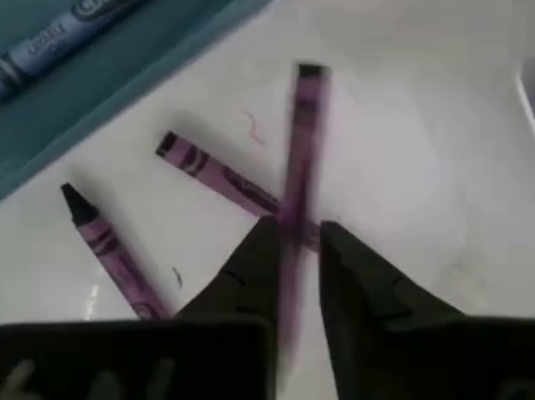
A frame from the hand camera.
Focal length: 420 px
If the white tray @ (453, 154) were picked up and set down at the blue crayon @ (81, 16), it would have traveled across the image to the left.
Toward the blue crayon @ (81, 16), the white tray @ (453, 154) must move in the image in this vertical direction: up.
